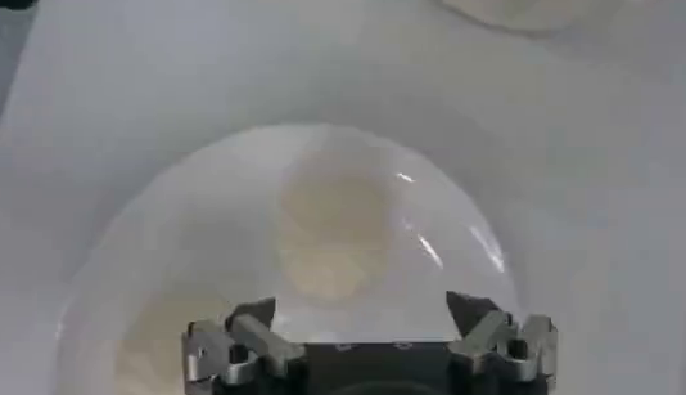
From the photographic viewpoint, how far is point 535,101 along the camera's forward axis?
1.185ft

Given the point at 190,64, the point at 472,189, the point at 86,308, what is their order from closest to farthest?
1. the point at 86,308
2. the point at 190,64
3. the point at 472,189

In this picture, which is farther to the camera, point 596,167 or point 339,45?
point 596,167

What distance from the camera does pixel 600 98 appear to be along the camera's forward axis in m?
0.38

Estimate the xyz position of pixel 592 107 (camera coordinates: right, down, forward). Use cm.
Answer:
(22.6, -8.1, 37.7)

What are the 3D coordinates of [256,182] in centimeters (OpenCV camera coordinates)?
(-5.8, -1.0, 28.1)

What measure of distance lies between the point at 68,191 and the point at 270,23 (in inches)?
6.94

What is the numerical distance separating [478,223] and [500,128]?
91 mm

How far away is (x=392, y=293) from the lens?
31.0 centimetres

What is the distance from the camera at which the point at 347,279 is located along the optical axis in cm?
30.2

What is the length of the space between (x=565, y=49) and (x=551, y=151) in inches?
3.74

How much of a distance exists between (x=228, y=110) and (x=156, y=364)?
17.4 centimetres

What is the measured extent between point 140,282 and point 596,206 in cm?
37.3

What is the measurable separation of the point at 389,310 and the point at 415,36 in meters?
0.21

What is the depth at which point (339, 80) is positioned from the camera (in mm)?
316

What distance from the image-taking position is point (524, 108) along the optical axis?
0.36m

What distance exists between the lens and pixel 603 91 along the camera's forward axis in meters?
0.38

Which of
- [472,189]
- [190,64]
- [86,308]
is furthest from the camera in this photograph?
[472,189]

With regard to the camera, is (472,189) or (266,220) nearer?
(266,220)

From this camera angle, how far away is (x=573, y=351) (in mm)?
353

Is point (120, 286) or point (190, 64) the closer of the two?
point (120, 286)

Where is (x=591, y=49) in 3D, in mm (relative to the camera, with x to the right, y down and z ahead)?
(228, -135, 382)

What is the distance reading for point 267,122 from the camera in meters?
0.30
